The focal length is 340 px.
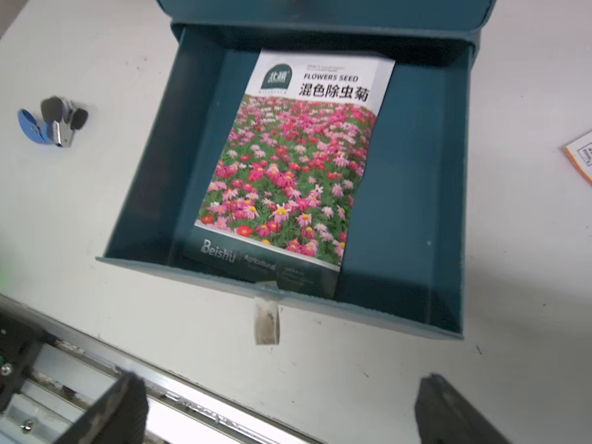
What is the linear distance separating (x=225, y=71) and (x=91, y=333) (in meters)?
0.253

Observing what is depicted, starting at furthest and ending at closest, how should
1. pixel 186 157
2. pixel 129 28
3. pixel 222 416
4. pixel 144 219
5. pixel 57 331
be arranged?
pixel 129 28 → pixel 57 331 → pixel 222 416 → pixel 186 157 → pixel 144 219

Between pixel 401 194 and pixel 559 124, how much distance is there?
19.6 centimetres

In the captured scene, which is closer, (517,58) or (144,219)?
(144,219)

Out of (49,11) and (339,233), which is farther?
(49,11)

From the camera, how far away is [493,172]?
0.303 metres

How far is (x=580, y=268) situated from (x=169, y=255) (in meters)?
0.303

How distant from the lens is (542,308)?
264mm

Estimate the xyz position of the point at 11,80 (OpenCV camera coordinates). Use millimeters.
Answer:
(-415, -191, 450)

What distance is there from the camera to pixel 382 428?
0.253 metres

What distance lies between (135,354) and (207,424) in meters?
0.086

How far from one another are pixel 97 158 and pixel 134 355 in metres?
0.217

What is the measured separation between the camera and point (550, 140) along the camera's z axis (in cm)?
30.5

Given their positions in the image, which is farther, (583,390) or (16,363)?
(16,363)

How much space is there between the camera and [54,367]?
0.988 ft

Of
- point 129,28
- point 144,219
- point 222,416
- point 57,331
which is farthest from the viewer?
point 129,28

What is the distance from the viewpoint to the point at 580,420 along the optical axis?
240 mm

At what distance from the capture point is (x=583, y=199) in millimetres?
285

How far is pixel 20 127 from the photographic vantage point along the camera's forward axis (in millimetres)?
415

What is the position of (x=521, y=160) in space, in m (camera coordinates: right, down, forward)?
(0.193, -0.051, 0.303)

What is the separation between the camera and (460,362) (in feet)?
0.852

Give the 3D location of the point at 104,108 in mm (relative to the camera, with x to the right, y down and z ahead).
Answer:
(-243, -134, 402)

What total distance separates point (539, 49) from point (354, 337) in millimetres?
314
